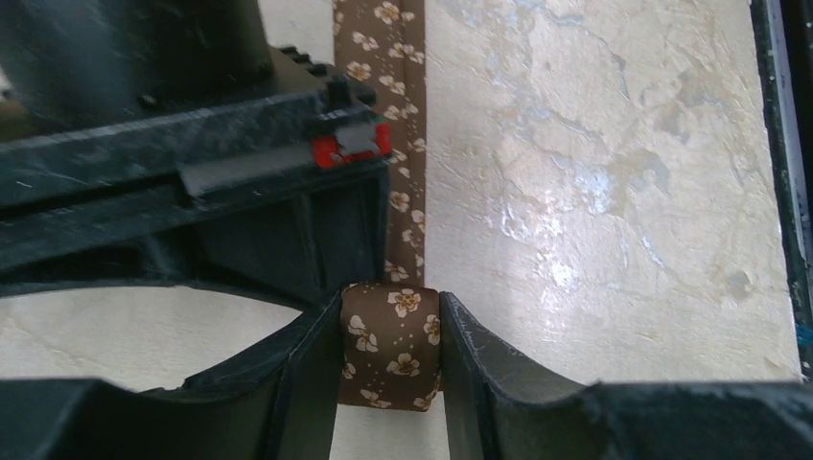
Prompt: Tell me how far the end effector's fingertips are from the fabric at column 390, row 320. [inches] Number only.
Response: 0.6

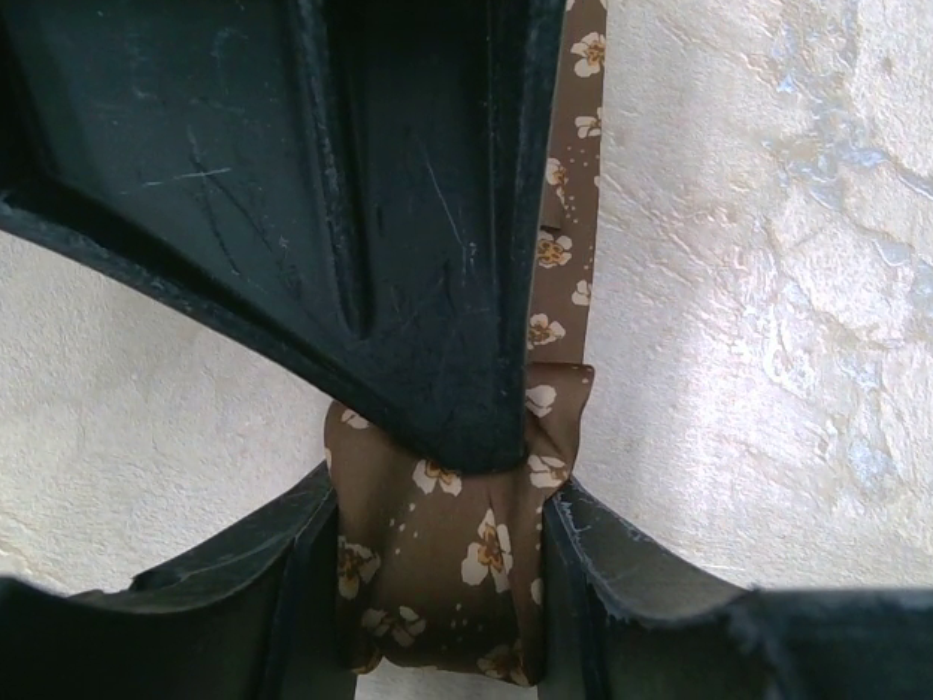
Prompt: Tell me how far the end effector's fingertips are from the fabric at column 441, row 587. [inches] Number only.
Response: 1.8

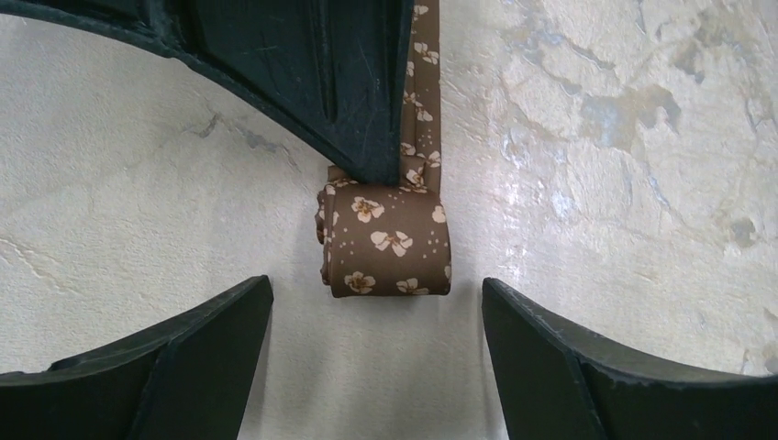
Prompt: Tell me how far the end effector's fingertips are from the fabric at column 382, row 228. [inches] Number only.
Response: 1.3

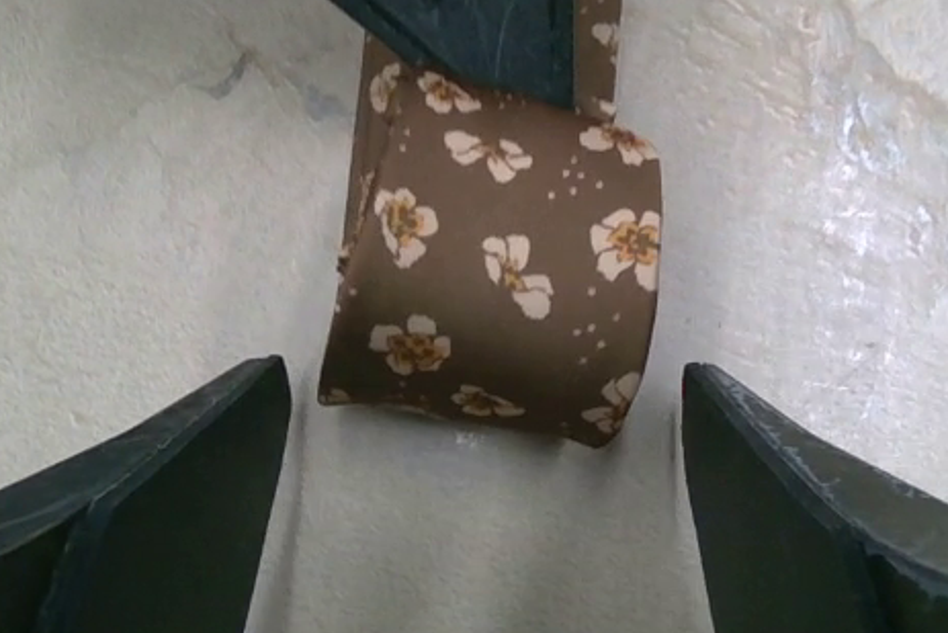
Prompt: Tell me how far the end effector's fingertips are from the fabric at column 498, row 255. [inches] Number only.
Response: 1.2

